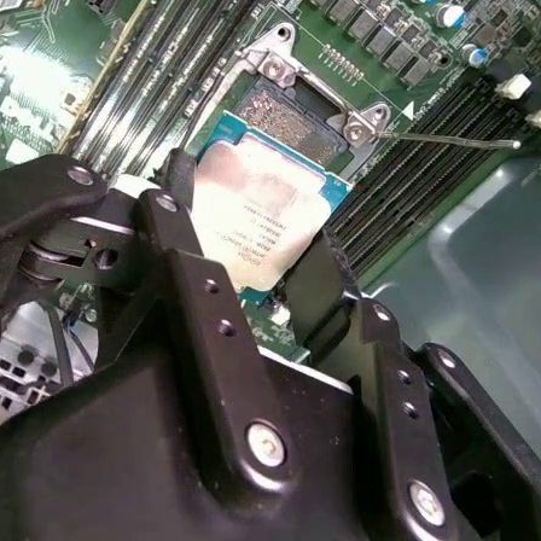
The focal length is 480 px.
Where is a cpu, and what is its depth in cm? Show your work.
Pixel: (268, 222)
Edges: (193, 175), (309, 245)
Size in pixels = √((309 − 193)² + (245 − 175)²) = 135 px
Actual size ≈ 4.4 cm
Distance from the camera = focal length × actual size / size in pixels = 480 × 4.4 / 135 = 15.6 cm
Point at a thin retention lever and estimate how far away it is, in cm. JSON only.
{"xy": [457, 140], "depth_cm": 21.5}
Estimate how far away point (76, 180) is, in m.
0.106
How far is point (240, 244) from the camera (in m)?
0.154
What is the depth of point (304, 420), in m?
0.081
